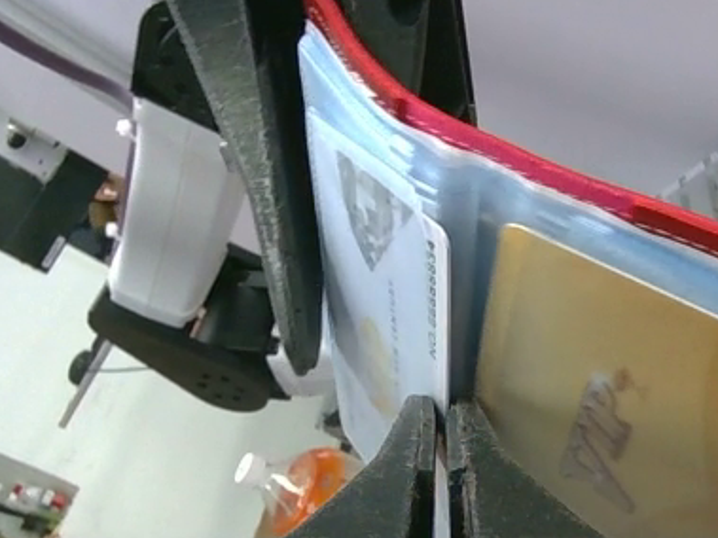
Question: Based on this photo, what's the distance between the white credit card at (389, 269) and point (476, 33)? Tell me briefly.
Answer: They're about 53.9 cm apart.

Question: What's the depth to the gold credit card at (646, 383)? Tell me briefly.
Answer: Around 11.5 cm.

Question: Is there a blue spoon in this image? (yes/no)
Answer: no

